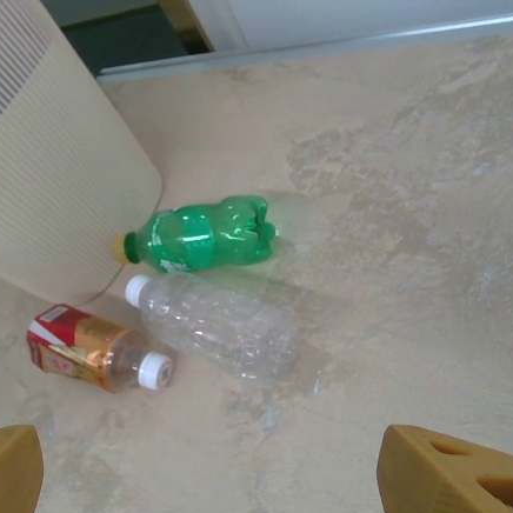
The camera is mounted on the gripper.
Question: If we only count the gripper's forward direction, how far is the green plastic bottle from the fingertips in centimetres? Leave out the unit.
Answer: 31.2

Question: Compute the lateral displacement of the green plastic bottle from the center of the fingertips. (Unit: centimetres) Leave out the unit. Count left as positive.
Answer: +0.8

